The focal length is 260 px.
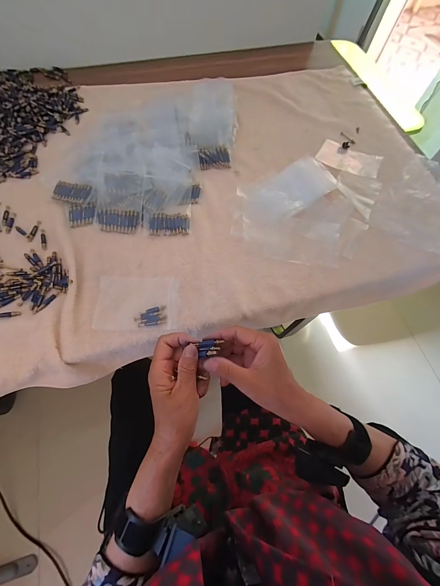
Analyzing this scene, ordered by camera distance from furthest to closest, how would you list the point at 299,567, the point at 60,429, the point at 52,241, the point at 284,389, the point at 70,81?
the point at 60,429 > the point at 70,81 > the point at 52,241 > the point at 284,389 > the point at 299,567

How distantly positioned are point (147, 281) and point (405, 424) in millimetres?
1388

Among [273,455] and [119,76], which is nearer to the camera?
[273,455]

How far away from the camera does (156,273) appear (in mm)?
406

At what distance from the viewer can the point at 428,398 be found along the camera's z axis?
1.164m

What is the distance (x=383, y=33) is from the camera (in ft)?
5.462

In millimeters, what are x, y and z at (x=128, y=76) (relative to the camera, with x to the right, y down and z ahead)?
(-231, -549, 662)

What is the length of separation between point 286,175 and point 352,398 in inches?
41.53

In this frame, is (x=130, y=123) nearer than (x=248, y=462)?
No

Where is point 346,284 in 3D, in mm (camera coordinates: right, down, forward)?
(201, -14, 416)

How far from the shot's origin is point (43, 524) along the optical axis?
2.885ft

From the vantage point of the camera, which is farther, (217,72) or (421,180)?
(217,72)

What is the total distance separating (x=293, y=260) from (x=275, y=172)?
0.182m

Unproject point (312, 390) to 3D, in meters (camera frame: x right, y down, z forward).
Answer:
(0.431, 0.451, 1.214)

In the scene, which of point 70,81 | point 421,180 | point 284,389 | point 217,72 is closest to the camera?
point 284,389

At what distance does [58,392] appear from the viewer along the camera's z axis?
1.058 meters

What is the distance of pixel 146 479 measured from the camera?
0.892 ft

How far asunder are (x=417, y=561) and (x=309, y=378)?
102.4cm

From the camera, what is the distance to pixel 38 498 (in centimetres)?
90.7

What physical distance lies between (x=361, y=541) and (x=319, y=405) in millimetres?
112

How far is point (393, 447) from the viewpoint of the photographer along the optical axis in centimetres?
31.2

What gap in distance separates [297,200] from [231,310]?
9.24 inches

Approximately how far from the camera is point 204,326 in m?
0.382
